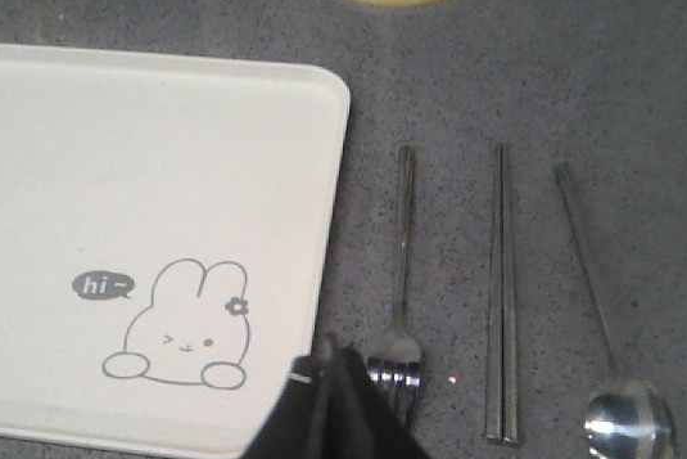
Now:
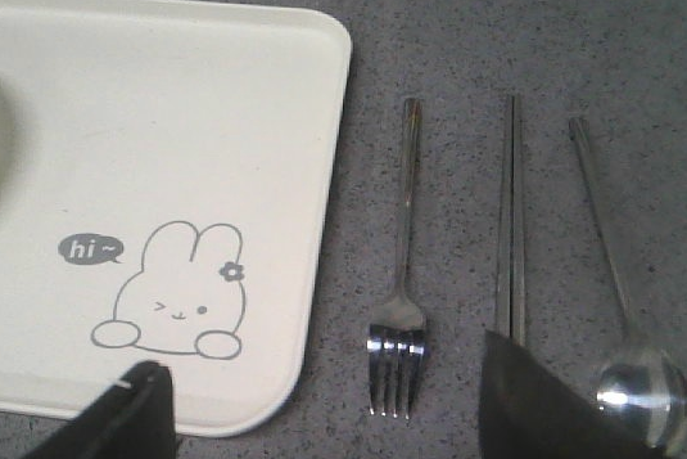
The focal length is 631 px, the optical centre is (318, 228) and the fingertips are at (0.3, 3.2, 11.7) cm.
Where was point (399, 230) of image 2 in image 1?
[396, 268]
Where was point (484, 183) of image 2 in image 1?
[476, 224]
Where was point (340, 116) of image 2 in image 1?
[340, 163]
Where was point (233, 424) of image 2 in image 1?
[236, 451]
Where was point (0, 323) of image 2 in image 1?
[16, 355]
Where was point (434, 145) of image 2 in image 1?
[428, 189]
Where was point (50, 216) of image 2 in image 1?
[65, 255]
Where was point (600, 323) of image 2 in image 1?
[587, 355]
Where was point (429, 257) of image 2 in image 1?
[424, 293]
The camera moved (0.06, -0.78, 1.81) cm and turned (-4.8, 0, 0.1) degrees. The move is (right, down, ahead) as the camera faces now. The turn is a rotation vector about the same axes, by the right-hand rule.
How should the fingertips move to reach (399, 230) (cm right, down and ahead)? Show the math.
Match in image 1: (396, 268)
Lens distortion: small
Without the rotation = (396, 268) rotated by (4.8, 0, -0.1) degrees = (396, 215)
Parallax in y = 215 − 230 = -15 px
Pixels from centre = 215 − 228 = -13 px
Depth = (focal length × move down − pixels from centre × move ahead) ÷ parallax = (631 × (-0.78) − (-13) × 1.81) ÷ (-15) = (-492.18 − (-23.53)) ÷ (-15) = -468.65 ÷ (-15) = 31.2 cm
Right of the camera = (x − centre x) × depth ÷ focal length = (399 − 318) × 31.2 ÷ 631 = 4.0 cm
Down from the camera = (y − centre y) × depth ÷ focal length = (230 − 228) × 31.2 ÷ 631 = 0.1 cm
Offset = (right, down, depth) − fingertips = (4.0, 0.1, 31.2) − (0.3, 3.2, 11.7) = (3.7, -3.1, 19.5) cm
Between the fingers? no
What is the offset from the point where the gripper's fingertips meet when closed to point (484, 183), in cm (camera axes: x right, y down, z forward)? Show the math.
Match in image 1: (476, 224)
Lens distortion: small
Without the rotation = (476, 224) rotated by (4.8, 0, -0.1) degrees = (477, 171)
Parallax in y = 171 − 183 = -12 px
Pixels from centre = 171 − 228 = -57 px
Depth = (focal length × move down − pixels from centre × move ahead) ÷ parallax = (631 × (-0.78) − (-57) × 1.81) ÷ (-12) = (-492.18 − (-103.17)) ÷ (-12) = -389.01 ÷ (-12) = 32.4 cm
Right of the camera = (x − centre x) × depth ÷ focal length = (484 − 318) × 32.4 ÷ 631 = 8.5 cm
Down from the camera = (y − centre y) × depth ÷ focal length = (183 − 228) × 32.4 ÷ 631 = -2.3 cm
Offset = (right, down, depth) − fingertips = (8.5, -2.3, 32.4) − (0.3, 3.2, 11.7) = (8.2, -5.5, 20.7) cm
Between the fingers? no
